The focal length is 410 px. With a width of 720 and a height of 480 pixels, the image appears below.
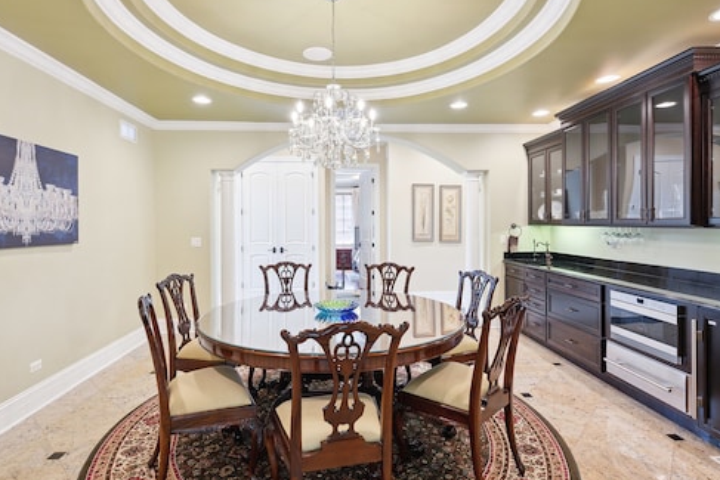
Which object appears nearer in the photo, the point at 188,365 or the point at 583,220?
the point at 188,365

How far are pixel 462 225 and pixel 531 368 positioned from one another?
4.03 meters

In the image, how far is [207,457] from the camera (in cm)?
243

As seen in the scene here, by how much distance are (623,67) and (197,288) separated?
4.99 metres

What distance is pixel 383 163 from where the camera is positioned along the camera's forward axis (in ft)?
25.5

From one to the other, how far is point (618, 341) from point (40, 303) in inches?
181

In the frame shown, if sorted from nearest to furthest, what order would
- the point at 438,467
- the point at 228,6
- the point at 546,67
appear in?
1. the point at 438,467
2. the point at 228,6
3. the point at 546,67

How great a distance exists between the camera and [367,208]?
8644 mm

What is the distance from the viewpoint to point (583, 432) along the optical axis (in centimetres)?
279

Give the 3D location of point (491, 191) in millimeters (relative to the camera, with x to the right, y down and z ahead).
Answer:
(1713, -650, 5343)

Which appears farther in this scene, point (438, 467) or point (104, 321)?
point (104, 321)

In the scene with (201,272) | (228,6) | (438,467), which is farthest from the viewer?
(201,272)

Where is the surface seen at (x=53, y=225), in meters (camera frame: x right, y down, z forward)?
(-2.45, -0.12, 3.18)

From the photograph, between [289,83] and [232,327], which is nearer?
[232,327]

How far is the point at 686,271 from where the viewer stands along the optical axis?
342 centimetres

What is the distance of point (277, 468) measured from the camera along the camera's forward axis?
2.09 m

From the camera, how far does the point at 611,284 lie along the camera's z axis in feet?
11.2

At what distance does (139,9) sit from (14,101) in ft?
3.68

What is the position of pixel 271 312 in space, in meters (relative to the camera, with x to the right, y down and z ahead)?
(-0.63, 0.50, 2.86)

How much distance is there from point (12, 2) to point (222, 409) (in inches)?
104

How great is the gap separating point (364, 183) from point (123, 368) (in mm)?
6051

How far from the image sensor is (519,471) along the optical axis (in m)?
2.31

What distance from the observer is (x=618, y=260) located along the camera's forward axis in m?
4.21
